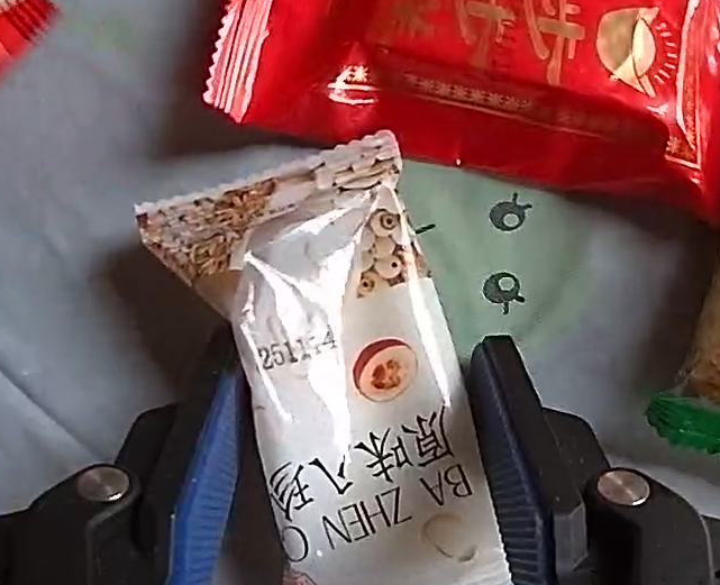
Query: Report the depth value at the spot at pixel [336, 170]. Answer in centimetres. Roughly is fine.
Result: 12 cm, roughly.
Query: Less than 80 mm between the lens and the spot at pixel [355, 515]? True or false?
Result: False.
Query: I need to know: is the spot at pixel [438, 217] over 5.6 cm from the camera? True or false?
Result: True.
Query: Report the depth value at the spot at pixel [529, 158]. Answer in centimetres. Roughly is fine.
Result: I'd estimate 13 cm.
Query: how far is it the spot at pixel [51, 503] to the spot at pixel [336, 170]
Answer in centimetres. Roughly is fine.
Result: Around 8 cm.
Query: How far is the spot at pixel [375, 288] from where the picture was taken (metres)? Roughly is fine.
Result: It's roughly 0.12 m from the lens.
